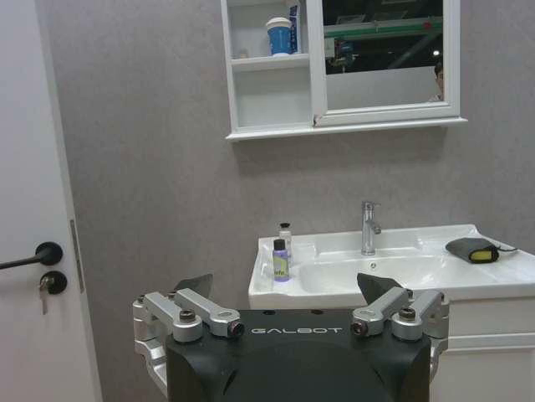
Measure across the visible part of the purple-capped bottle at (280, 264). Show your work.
True size ≈ 12.6 cm
Endpoints: (279, 238), (281, 281)
Size in pixels = √((281 - 279)² + (281 - 238)²) = 43 px
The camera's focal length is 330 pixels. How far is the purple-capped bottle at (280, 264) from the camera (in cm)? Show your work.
Depth = focal length · true size / size in pixels = 330 · 12.6 / 43 = 96.7 cm
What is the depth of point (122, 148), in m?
1.21
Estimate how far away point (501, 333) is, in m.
0.78
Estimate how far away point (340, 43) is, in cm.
107.4
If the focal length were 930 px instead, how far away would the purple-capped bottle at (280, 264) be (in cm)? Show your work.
Depth = focal length · true size / size in pixels = 930 · 12.6 / 43 = 272.5 cm
